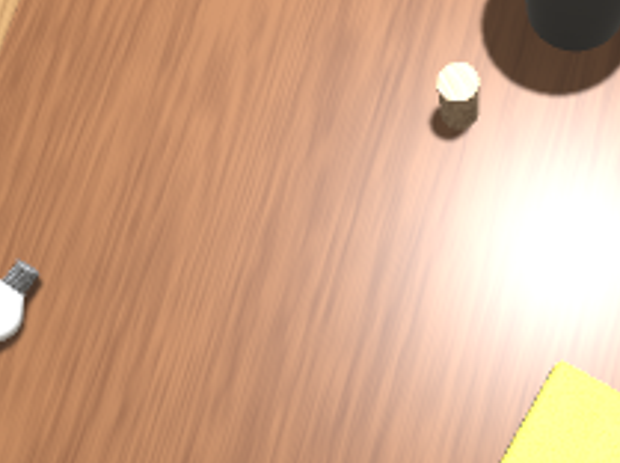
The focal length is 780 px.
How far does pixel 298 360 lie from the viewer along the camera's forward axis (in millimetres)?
419

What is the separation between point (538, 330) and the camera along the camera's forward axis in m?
0.395

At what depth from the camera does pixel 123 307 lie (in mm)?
448

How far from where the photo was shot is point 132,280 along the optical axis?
0.451m

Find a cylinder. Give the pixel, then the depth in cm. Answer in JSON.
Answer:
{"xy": [458, 96], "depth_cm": 40.0}
